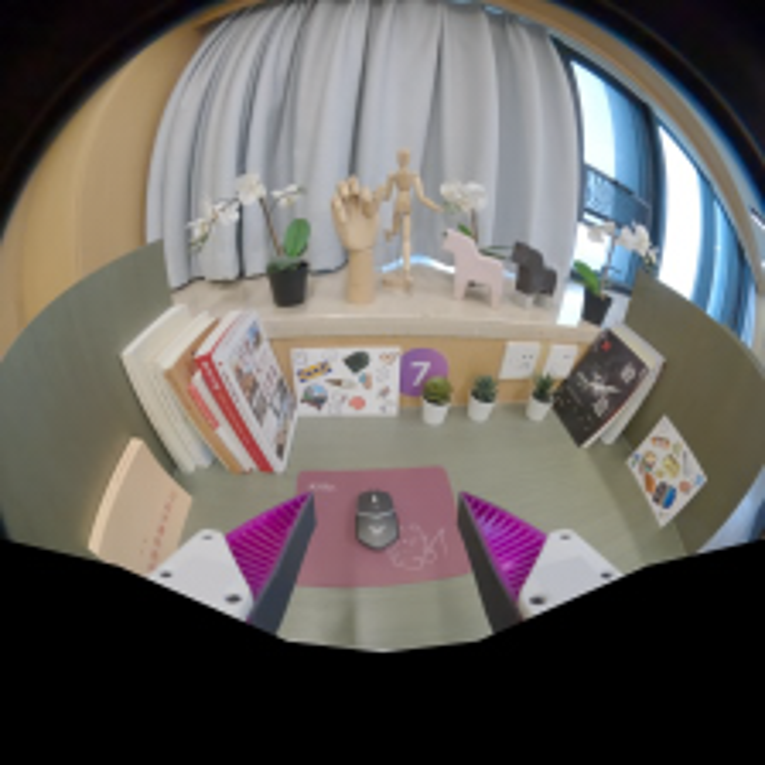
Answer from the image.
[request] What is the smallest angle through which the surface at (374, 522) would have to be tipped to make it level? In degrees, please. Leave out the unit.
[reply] 11
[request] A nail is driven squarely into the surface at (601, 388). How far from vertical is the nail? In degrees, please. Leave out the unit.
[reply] 64
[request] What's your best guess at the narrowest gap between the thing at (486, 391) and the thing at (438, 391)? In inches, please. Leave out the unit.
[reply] 1.7
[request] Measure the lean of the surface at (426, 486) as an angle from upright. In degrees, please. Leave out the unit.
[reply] 90
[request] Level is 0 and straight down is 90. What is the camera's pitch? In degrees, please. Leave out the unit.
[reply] 36
